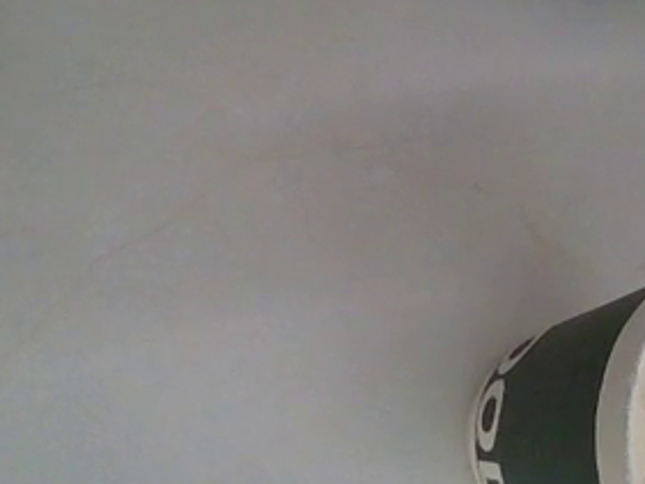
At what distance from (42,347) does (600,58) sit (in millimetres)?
198

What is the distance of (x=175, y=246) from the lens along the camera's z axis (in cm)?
25.6

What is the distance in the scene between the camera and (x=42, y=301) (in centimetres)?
24.5

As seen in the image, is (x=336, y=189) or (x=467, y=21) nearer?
(x=336, y=189)

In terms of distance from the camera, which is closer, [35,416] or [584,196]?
[35,416]

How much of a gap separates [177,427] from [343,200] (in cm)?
7.8

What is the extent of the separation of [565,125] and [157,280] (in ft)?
0.46

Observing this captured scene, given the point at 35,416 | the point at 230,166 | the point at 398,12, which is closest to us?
the point at 35,416

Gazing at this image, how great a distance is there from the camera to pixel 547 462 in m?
0.19

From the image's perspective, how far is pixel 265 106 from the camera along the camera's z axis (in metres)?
0.27

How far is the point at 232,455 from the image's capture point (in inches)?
9.81

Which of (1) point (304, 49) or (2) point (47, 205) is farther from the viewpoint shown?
(1) point (304, 49)

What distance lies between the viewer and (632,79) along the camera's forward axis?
30.3 centimetres

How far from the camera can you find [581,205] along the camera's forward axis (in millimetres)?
289

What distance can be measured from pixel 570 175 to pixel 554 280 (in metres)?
0.04

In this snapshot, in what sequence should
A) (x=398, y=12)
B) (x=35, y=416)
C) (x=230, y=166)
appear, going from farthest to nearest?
1. (x=398, y=12)
2. (x=230, y=166)
3. (x=35, y=416)

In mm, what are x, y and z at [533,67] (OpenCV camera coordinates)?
(71, -58, 294)

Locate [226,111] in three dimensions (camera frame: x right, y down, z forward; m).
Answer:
(-0.027, -0.038, 0.266)

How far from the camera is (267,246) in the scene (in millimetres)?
262

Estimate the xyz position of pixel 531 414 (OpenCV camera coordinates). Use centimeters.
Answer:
(4.8, 4.0, 20.6)

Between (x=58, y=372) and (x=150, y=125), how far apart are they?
71 millimetres

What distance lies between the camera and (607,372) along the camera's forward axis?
0.17 meters

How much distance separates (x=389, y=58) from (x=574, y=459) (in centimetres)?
14.8
